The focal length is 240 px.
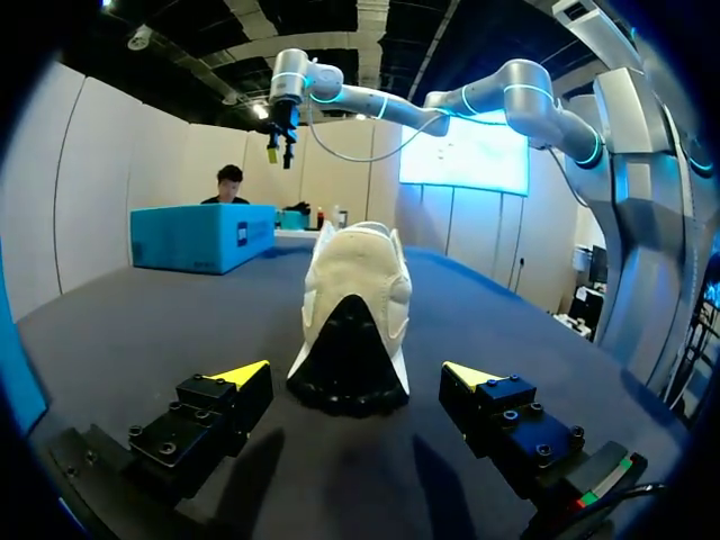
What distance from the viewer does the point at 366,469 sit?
102 mm

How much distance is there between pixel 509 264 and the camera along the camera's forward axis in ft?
7.130

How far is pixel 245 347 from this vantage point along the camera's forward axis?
209 millimetres

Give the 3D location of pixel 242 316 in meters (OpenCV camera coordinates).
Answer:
(-0.145, 0.052, 0.271)

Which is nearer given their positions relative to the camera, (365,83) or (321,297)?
(321,297)

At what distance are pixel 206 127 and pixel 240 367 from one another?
9.686 feet

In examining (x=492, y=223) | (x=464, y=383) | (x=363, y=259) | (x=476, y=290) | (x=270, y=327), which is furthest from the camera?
(x=492, y=223)

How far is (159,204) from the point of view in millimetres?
1711

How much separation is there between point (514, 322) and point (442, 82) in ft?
13.651

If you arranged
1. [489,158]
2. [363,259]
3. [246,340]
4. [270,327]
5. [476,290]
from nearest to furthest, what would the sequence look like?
[363,259] < [246,340] < [270,327] < [476,290] < [489,158]

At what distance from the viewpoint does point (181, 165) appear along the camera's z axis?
1812mm

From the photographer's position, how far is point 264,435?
0.116m

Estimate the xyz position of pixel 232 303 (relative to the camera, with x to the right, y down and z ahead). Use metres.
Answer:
(-0.179, 0.039, 0.304)

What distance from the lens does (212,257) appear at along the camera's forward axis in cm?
40.5

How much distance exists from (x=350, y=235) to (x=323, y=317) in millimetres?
52

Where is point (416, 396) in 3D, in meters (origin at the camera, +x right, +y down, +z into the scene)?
(0.047, 0.096, 0.168)

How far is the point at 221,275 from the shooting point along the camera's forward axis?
41.9 centimetres

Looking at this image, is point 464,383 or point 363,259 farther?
point 363,259

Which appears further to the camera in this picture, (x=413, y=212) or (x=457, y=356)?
(x=413, y=212)

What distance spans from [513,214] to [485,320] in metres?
2.350

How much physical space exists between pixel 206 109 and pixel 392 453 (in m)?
6.176

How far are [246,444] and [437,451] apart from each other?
4.63 inches

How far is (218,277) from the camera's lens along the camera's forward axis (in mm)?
402
